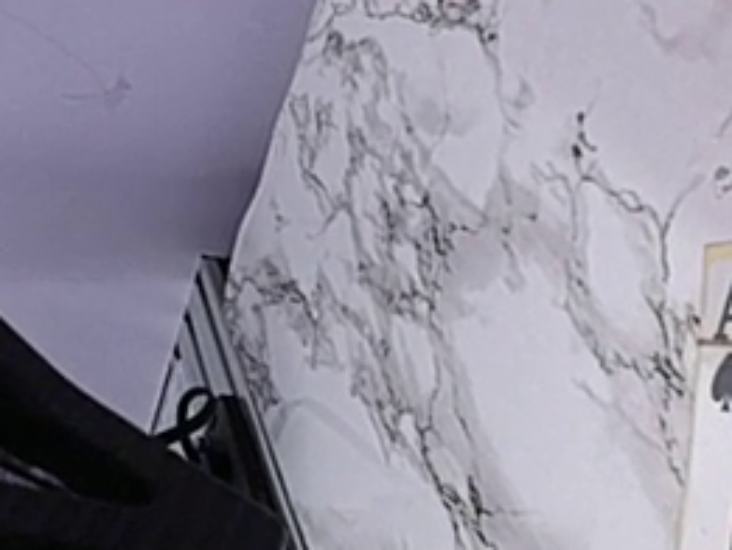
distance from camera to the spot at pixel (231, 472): 489 mm
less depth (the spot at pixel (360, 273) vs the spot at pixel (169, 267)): The spot at pixel (360, 273)
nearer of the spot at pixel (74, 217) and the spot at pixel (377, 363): The spot at pixel (377, 363)
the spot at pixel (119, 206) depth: 582 mm
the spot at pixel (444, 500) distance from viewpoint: 321 mm
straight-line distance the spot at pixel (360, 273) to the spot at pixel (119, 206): 234 mm
